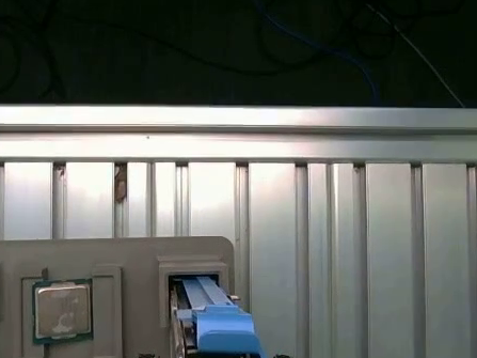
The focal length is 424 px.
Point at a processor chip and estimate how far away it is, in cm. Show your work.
Position in the image: (62, 311)
Opposite edges: (62, 281), (62, 340)
Size in pixels = 340 - 281 = 59 px
Real size ≈ 3.6 cm
Distance from the camera = focal length × real size / size in pixels = 424 × 3.6 / 59 = 25.9 cm
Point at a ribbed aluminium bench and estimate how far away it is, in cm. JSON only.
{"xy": [384, 266], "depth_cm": 28.3}
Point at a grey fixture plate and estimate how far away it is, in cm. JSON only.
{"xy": [64, 254], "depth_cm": 26.4}
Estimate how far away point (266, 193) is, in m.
0.281
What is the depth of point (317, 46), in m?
1.152
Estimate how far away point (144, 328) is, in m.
0.263
